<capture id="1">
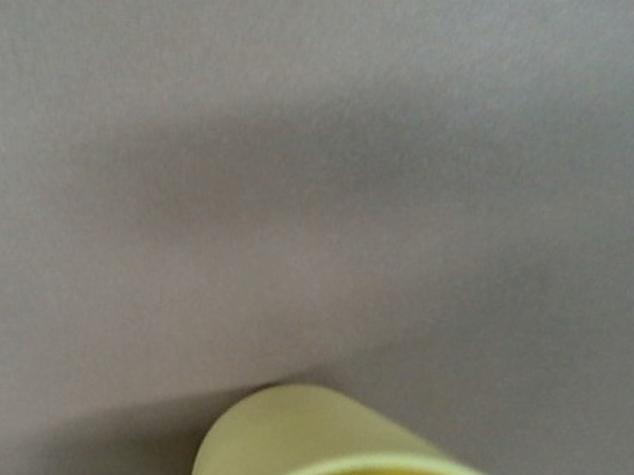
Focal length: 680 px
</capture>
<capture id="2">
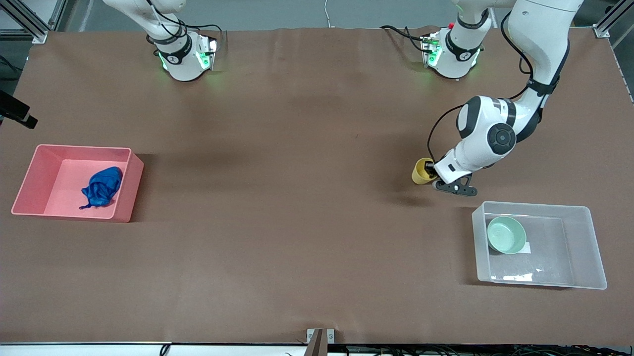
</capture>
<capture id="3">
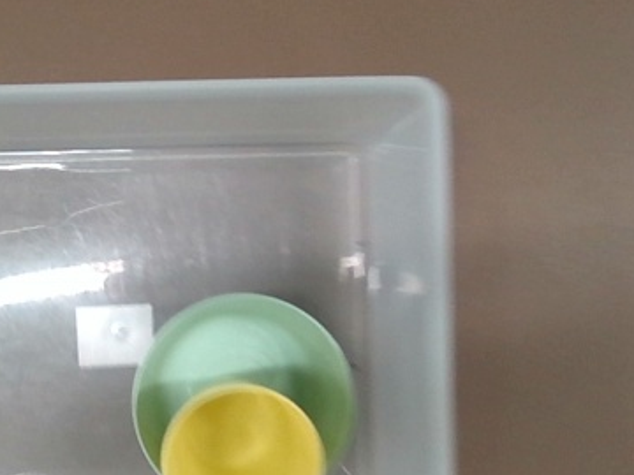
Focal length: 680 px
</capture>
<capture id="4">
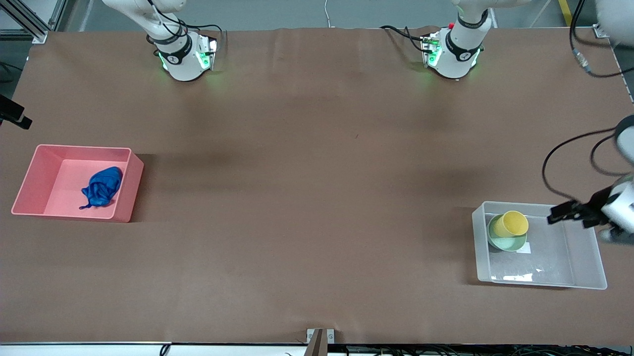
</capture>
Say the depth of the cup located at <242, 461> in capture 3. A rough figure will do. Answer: 0.35 meters.
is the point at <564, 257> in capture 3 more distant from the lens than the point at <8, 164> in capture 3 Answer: Yes.
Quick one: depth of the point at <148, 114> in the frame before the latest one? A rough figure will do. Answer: 0.35 meters.
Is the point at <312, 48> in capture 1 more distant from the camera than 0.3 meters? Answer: No.
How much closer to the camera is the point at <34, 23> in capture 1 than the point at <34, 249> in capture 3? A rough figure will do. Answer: 0.22 meters.
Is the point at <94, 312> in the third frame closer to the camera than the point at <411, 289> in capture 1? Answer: No.
